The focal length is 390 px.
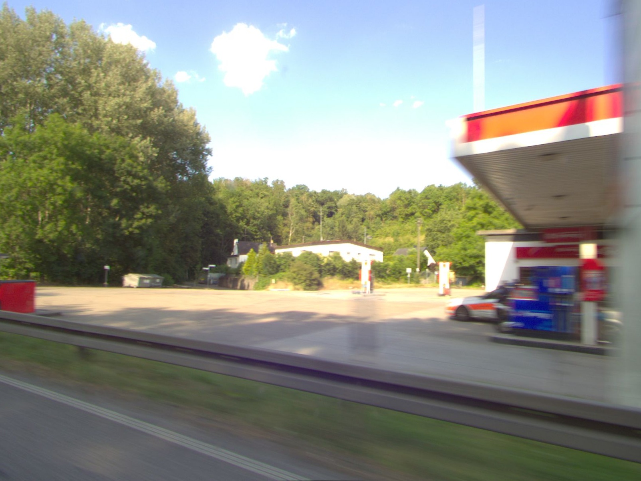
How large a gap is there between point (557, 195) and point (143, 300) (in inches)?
801

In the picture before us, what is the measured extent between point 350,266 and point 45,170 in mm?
40413

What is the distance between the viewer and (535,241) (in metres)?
21.8

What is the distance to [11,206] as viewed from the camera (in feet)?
105

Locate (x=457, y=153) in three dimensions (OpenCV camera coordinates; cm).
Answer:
(328, -199, 946)

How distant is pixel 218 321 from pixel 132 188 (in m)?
33.1

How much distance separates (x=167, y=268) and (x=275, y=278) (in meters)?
18.0

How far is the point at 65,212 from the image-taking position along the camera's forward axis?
36056 millimetres

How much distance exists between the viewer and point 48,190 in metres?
34.4

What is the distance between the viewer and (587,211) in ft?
55.5

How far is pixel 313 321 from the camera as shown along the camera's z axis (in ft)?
48.7

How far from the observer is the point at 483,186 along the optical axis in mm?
12428

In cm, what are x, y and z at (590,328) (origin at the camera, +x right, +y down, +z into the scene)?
(702, 220, 1020)

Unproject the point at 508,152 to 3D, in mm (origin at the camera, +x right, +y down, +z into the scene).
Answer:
(4657, -2075, 9773)

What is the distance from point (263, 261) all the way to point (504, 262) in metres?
37.8

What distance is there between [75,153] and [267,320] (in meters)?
32.1

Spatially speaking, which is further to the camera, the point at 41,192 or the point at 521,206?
the point at 41,192

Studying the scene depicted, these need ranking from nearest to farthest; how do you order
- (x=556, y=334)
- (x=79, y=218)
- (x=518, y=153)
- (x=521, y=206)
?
1. (x=518, y=153)
2. (x=556, y=334)
3. (x=521, y=206)
4. (x=79, y=218)

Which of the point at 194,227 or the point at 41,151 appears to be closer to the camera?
the point at 41,151

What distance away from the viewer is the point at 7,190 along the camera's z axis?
35480 mm

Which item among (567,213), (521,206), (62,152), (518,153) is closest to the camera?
(518,153)

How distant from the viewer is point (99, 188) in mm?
39188

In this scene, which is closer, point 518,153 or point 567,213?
point 518,153
